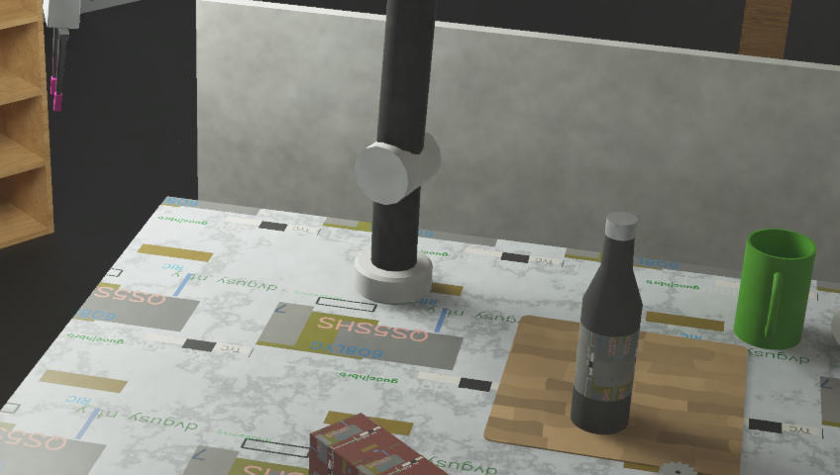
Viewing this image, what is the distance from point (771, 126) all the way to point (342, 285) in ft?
1.961

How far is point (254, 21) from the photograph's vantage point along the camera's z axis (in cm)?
224.1

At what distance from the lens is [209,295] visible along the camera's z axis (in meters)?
1.961

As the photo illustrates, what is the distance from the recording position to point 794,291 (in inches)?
74.09

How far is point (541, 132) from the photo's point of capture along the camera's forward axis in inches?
87.89

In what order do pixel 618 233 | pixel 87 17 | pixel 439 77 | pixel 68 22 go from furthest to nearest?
pixel 87 17 → pixel 439 77 → pixel 68 22 → pixel 618 233

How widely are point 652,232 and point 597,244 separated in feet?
0.248

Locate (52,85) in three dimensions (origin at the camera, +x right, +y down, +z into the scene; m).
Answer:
(-0.468, -0.193, 2.169)

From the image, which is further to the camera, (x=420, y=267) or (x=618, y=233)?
(x=420, y=267)

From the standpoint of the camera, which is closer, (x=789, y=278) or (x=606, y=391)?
(x=606, y=391)

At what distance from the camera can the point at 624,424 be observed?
5.721ft

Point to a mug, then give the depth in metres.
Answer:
[775, 288], 1.849 metres

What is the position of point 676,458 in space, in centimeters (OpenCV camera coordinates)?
(25.6, 22.1, 170.4)

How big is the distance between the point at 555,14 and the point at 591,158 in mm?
2669

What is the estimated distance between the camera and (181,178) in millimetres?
3739

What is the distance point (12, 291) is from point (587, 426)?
5.862ft

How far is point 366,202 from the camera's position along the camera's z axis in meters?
2.326

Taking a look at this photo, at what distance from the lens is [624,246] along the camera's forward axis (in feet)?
5.438
